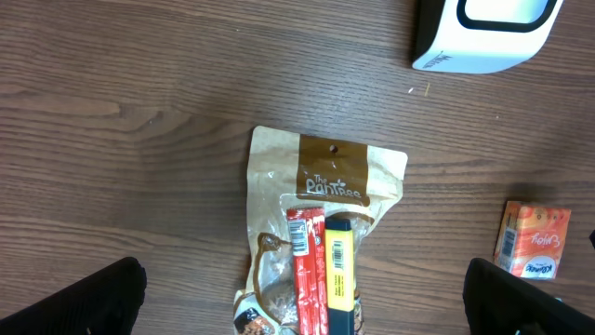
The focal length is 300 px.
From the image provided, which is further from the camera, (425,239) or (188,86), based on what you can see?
(425,239)

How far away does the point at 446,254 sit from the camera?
0.326 metres

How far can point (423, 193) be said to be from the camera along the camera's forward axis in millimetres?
312

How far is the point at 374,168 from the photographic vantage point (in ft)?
0.960

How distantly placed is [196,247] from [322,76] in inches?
8.30

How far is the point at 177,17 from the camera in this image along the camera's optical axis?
27.1cm

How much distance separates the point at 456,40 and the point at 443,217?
0.580 feet

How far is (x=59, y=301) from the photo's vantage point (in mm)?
67

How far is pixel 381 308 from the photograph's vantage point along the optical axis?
33.3 cm

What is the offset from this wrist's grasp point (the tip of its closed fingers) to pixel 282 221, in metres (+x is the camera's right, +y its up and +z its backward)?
(-0.014, -0.014, -0.177)

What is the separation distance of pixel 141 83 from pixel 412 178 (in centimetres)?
27.8

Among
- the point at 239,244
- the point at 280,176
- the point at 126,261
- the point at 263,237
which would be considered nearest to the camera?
the point at 126,261

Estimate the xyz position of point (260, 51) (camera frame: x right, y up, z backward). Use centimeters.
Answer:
(-3.5, 10.8, -28.0)

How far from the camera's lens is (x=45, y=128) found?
28.1cm

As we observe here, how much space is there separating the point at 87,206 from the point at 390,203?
29.9 centimetres

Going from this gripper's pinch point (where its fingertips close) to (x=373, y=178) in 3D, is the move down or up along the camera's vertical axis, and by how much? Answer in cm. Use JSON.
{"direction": "up", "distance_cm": 2.4}

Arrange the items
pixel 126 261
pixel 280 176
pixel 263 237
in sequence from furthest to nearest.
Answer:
pixel 263 237, pixel 280 176, pixel 126 261

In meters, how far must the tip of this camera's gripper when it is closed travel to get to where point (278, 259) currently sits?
0.202

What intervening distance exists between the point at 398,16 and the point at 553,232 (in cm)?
26.1

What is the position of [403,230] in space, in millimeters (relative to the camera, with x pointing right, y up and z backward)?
(111, -65, -318)

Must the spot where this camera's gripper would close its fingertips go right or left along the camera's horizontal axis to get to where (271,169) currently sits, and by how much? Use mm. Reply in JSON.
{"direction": "left", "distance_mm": 22}

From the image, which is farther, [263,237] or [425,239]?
[425,239]

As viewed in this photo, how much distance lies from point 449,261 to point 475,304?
10.93 inches

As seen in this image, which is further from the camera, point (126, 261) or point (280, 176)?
point (280, 176)

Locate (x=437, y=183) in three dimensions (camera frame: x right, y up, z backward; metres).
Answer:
(0.144, -0.016, -0.311)

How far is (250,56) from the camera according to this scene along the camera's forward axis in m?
0.280

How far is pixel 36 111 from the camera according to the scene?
0.278 metres
